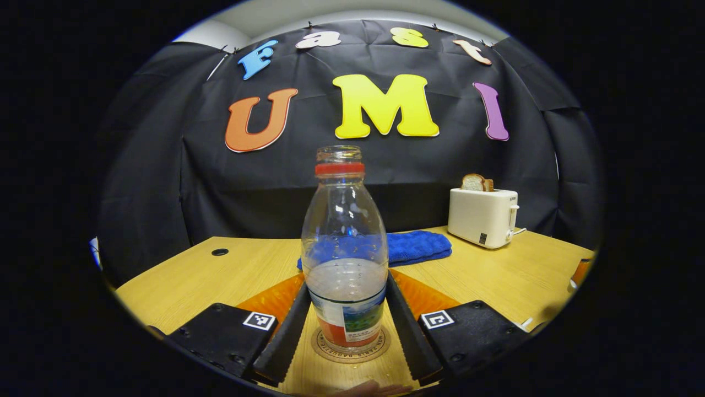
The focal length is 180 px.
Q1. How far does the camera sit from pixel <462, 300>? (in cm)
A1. About 18.1 cm from the camera.

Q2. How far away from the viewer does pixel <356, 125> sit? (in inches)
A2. Maybe 20.6 in.

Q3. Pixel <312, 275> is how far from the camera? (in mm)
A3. Its depth is about 101 mm.

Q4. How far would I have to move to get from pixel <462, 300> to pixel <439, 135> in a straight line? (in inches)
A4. They're about 22.4 in apart.

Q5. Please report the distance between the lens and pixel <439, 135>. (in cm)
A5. It's roughly 52.2 cm from the lens.

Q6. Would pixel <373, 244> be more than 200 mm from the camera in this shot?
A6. No

